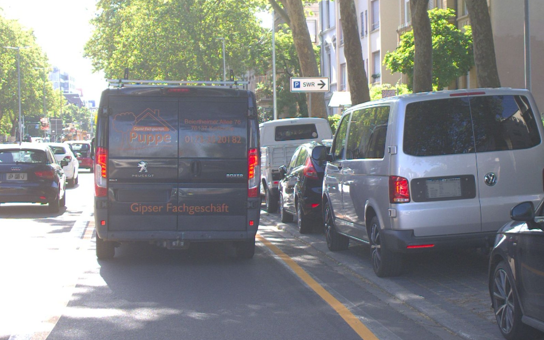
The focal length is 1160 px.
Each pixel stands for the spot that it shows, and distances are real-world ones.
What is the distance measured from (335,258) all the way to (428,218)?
3.45m

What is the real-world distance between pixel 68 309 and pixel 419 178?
12.4ft

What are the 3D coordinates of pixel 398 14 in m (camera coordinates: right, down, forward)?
(6.62, -8.08, 60.82)

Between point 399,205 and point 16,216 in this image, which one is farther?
point 16,216

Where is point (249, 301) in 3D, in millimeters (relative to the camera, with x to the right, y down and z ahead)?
(-213, 1247, 11163)

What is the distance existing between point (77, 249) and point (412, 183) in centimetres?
605

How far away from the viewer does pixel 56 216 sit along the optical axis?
888 inches

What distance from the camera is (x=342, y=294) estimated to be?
38.3 ft

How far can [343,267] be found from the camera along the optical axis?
14.1 m

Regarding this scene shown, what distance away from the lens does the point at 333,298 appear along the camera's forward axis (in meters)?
11.3

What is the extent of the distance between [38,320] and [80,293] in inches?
67.3

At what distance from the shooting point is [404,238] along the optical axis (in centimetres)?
1174

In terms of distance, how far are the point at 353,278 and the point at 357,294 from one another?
1348mm

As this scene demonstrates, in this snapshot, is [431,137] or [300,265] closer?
[431,137]

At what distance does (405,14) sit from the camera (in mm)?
60836

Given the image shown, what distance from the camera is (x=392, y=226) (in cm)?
1233

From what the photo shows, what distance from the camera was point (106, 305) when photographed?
1074 cm

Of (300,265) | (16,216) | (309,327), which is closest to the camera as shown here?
(309,327)

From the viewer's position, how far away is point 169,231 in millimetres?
13675

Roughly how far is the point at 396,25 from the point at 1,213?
40.3 metres

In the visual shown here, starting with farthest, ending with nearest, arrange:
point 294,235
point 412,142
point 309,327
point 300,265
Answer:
point 294,235
point 300,265
point 412,142
point 309,327

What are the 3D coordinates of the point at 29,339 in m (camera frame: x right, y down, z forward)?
(-1.89, 1.31, 9.08)

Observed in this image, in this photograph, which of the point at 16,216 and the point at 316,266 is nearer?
the point at 316,266
